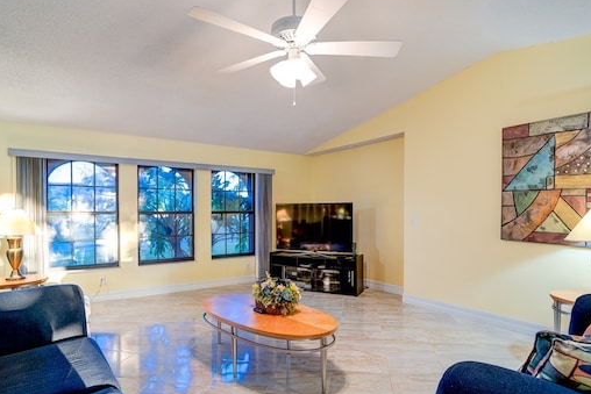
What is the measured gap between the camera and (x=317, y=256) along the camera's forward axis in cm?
519

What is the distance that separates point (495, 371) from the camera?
978mm

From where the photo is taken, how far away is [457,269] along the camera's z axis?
13.1 ft

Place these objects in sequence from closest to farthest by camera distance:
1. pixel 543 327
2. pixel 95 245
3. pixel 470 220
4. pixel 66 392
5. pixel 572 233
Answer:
pixel 66 392
pixel 572 233
pixel 543 327
pixel 470 220
pixel 95 245

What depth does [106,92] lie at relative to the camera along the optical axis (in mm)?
3663

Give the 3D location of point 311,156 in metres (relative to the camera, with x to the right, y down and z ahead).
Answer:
(0.31, -0.79, 6.60)

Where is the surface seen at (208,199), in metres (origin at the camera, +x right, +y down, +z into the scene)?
(-1.43, 0.05, 5.49)

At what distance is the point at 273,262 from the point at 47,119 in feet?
12.0

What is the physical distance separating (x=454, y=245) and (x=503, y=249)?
0.55 meters

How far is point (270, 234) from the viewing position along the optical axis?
5961 millimetres

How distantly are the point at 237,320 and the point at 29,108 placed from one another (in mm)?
3458

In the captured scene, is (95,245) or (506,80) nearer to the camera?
(506,80)

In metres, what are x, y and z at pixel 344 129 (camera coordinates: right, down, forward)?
(0.80, -1.07, 5.40)

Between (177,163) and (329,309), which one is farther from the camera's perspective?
(177,163)

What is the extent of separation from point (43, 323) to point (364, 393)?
209 cm

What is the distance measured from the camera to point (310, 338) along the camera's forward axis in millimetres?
2070

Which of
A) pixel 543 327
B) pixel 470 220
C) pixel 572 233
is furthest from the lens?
pixel 470 220

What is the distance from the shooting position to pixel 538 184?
333 centimetres

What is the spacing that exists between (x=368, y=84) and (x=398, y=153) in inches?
56.9

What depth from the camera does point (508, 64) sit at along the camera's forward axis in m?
3.62

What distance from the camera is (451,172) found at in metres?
4.10

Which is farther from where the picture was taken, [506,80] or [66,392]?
[506,80]

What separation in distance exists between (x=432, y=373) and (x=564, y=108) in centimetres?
279
